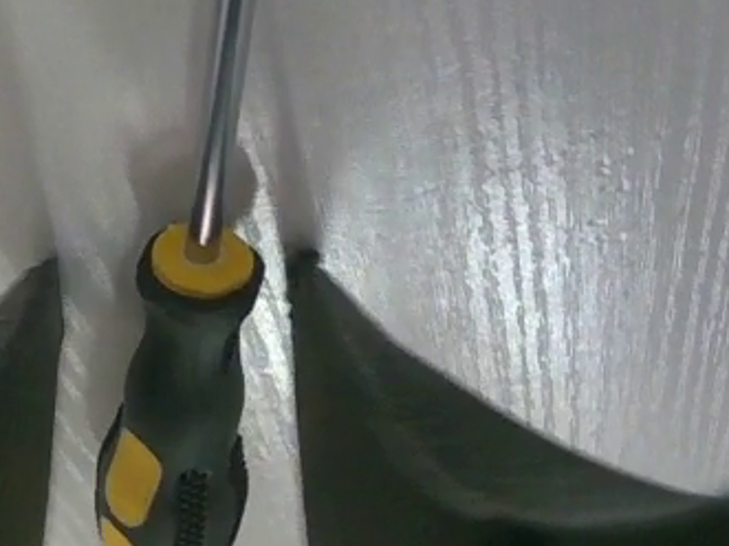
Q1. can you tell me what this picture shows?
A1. a screwdriver with a black and yellow handle sits between two dark gripper fingers, over a shiny pale grey surface with streaky marks.

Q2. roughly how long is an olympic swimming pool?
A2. an olympic swimming pool is 50 metres long.

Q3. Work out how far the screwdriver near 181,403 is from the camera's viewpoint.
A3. 5.8 in

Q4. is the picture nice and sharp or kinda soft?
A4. it's kinda soft and a bit grainy, with bright glare on the surface.

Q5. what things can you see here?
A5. a screwdriver, dark gripper fingers, a shiny pale grey surface

